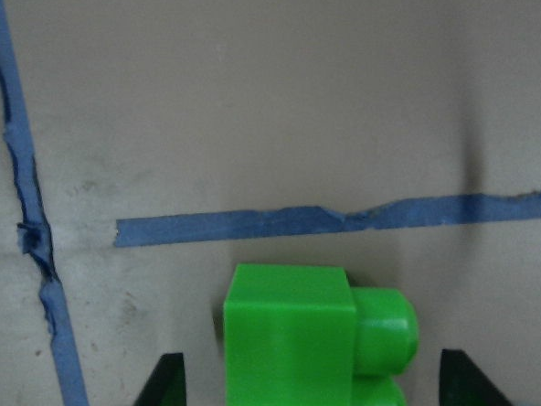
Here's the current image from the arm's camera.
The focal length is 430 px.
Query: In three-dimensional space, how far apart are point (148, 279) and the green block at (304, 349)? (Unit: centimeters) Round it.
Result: 6 cm or so.
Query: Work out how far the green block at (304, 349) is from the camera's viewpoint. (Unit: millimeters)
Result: I'd estimate 121 mm.
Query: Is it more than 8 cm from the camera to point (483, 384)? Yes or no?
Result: yes
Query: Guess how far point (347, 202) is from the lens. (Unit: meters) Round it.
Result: It's 0.14 m away.
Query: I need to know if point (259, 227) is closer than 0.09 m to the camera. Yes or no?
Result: no
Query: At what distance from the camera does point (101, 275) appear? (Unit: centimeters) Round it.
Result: 16 cm from the camera.
